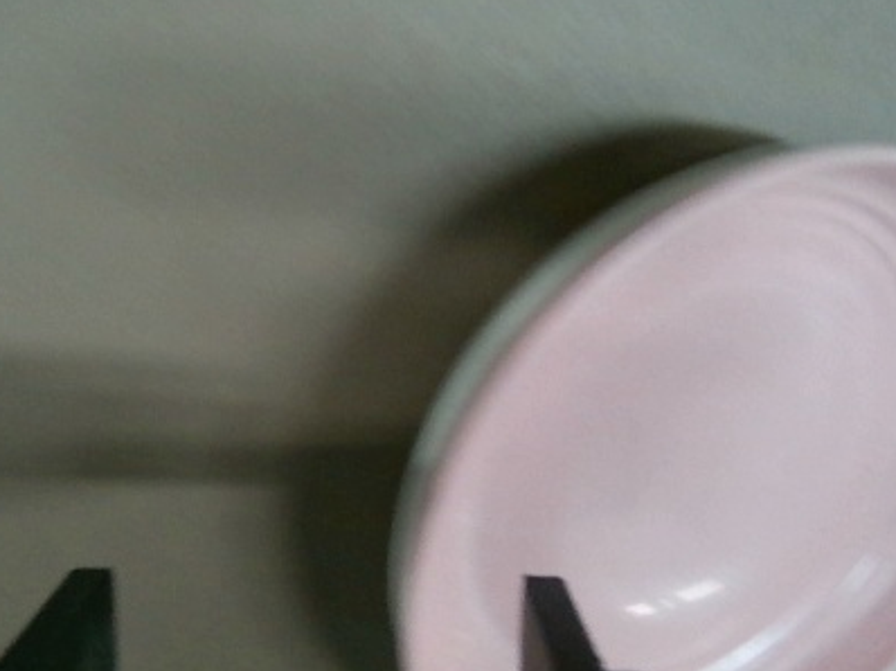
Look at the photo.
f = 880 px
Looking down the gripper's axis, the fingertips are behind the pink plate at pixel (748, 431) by 6.7 centimeters.
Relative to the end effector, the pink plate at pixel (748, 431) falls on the right.
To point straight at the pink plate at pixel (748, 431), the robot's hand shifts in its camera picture up.
